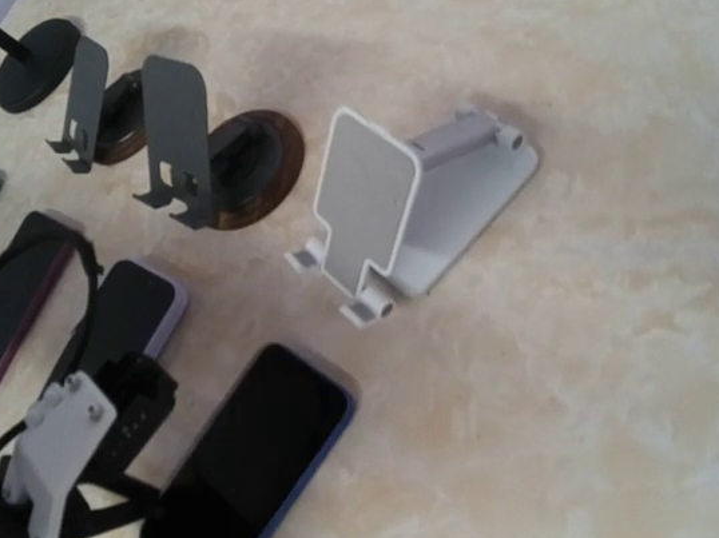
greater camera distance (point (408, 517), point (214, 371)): Point (214, 371).
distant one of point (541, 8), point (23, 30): Point (23, 30).
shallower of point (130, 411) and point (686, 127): Point (130, 411).
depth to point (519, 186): 37.2 cm.
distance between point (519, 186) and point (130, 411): 23.4 cm.
